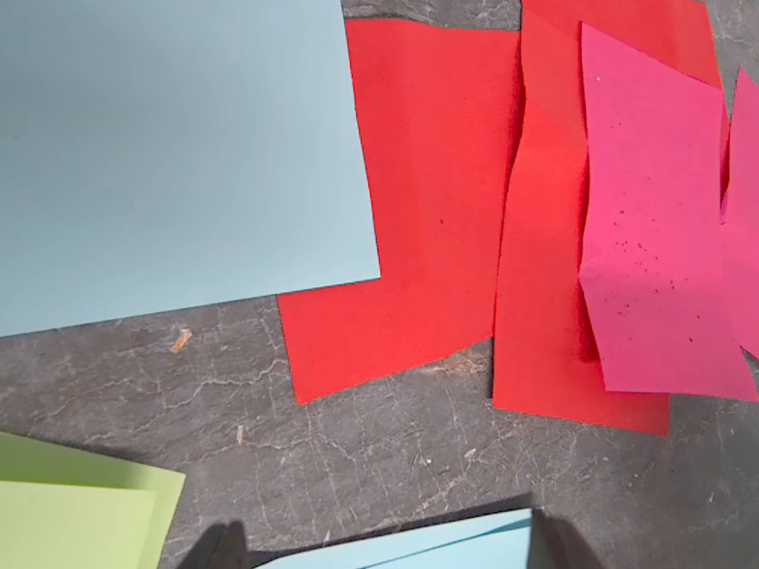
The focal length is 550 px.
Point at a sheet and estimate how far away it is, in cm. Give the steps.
Pixel: (440, 94)
Endpoints: (377, 377), (424, 25)
Size in pixels = √((424 - 377)² + (377 - 25)²) = 355 px
True size ≈ 16.1 cm
Depth = focal length × true size / size in pixels = 550 × 16.1 / 355 = 24.9 cm
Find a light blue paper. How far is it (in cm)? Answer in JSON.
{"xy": [154, 139], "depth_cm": 20.2}
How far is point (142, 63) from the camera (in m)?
0.204
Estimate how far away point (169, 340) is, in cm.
19.6
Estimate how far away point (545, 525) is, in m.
0.091
